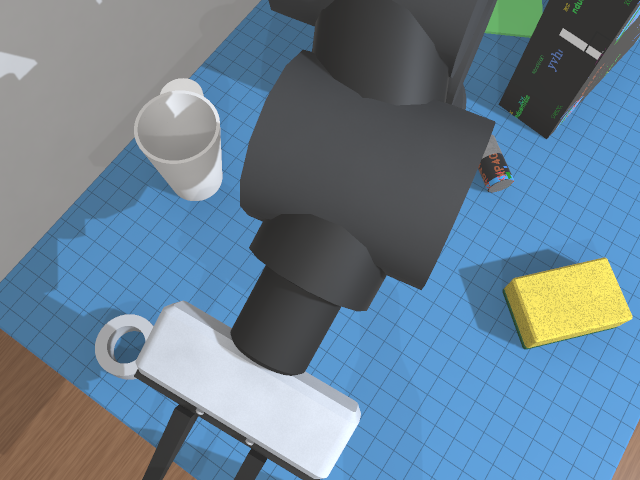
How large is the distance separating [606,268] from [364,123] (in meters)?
0.328

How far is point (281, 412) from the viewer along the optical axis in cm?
34.7

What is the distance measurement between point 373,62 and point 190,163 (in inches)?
9.32

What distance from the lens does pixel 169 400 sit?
51.3 centimetres

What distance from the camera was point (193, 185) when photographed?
1.782ft

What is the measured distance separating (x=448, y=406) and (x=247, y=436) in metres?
0.221

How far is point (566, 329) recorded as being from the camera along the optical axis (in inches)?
19.87

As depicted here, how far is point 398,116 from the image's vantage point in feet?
0.990

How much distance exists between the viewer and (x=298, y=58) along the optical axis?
1.052 ft

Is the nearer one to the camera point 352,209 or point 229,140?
point 352,209

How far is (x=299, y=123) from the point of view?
0.302 m

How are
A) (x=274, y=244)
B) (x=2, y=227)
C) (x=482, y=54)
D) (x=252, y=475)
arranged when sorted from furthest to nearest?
(x=2, y=227), (x=482, y=54), (x=252, y=475), (x=274, y=244)

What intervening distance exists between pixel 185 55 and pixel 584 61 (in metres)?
0.878

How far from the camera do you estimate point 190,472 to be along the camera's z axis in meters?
0.492

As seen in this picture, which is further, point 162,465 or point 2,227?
point 2,227

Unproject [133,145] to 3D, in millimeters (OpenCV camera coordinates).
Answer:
(-184, -93, 604)

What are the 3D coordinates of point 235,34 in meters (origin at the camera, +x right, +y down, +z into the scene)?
(-0.091, -0.221, 0.657)

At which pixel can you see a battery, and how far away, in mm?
(494,168), 570 mm
